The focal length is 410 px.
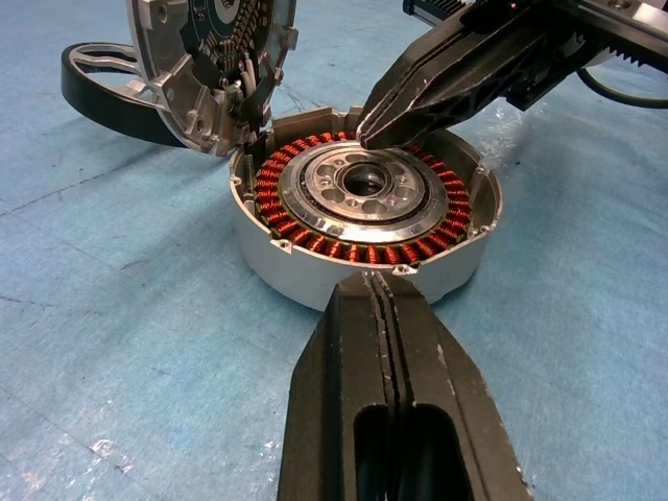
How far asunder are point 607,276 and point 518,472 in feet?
0.47

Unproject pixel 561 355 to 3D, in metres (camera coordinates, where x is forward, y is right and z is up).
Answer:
(0.136, 0.075, -0.034)

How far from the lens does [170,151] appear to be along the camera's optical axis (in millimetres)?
197

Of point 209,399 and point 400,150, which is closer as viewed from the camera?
point 209,399

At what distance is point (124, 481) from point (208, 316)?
0.05m

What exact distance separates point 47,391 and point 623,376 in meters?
0.17

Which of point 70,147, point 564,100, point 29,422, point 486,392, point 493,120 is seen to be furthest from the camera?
point 564,100

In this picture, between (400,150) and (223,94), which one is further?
(400,150)

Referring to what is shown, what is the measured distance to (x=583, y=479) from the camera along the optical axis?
10.9cm

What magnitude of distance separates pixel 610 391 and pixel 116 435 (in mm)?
145

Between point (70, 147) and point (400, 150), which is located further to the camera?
point (70, 147)

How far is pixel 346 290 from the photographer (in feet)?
0.28

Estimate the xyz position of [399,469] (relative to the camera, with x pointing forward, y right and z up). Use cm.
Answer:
(6.5, 1.0, -3.5)

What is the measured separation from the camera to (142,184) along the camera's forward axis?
0.583ft

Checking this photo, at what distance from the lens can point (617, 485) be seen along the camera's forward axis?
0.11 metres

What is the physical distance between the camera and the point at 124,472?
10.0cm

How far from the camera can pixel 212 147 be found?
129 millimetres

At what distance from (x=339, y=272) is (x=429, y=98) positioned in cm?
6.7

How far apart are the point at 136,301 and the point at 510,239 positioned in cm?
14.8

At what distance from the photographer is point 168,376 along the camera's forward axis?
4.66 inches

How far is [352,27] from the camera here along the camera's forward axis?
355 millimetres

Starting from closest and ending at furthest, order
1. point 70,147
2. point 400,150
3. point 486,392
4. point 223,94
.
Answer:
point 486,392, point 223,94, point 400,150, point 70,147

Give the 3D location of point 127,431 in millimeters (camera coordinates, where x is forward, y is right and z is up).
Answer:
(107, -54, -47)
